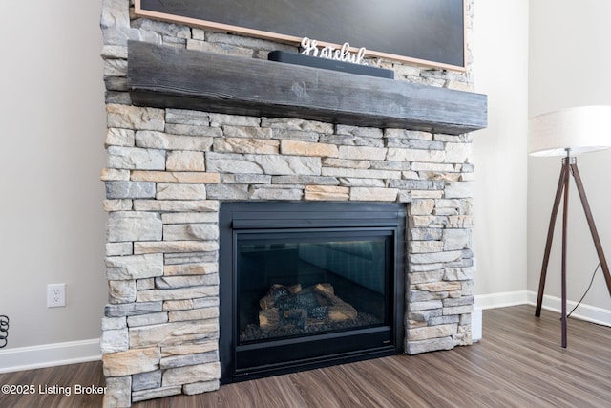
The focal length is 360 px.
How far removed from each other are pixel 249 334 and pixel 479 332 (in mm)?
1420

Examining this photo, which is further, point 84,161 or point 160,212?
point 84,161

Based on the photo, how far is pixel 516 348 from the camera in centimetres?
211

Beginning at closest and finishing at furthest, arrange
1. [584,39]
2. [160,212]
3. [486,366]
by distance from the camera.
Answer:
[160,212]
[486,366]
[584,39]

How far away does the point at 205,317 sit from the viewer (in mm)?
1631

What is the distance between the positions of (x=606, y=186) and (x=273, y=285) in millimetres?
2393

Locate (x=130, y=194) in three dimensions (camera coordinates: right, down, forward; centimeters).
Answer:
(-73, -4, 150)

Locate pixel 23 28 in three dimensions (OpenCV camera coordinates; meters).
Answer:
(-1.39, -0.87, 1.79)

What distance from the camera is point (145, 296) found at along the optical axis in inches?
60.9

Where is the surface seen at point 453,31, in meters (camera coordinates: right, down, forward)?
(0.87, -1.02, 2.13)

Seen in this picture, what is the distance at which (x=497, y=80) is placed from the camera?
2918mm

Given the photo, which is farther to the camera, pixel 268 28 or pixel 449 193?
pixel 449 193

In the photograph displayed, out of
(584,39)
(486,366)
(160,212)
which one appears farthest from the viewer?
(584,39)

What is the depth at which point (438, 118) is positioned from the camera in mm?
1858

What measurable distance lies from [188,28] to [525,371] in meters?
2.32

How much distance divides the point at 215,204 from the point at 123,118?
1.68 ft

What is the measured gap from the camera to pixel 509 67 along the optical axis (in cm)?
296

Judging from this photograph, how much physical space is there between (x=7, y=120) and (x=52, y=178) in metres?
0.34

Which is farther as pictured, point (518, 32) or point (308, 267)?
point (518, 32)

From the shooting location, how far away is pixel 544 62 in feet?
9.46

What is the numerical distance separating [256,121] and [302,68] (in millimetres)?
319

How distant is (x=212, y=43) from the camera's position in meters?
1.66

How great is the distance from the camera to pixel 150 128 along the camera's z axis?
1.53 m
